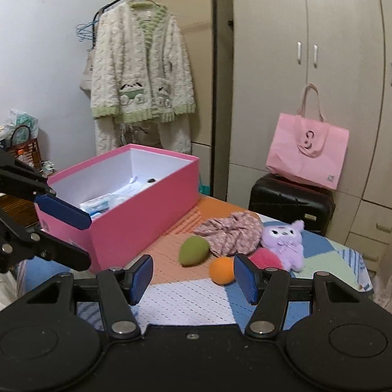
For the orange ball located at [221, 270] and the point at [278, 118], whose distance to the camera is larger?
The point at [278, 118] is the more distant one.
Which is at a greater distance from the camera, the pink box located at [139, 221] or the fluffy cardigan located at [139, 73]?
the fluffy cardigan
What distance is the green sponge located at [193, 250] from the camera at? No need to be exact.
About 14 inches.
depth of the pink fuzzy ball located at [265, 259]
No need to be exact.
Its depth is about 13 inches.
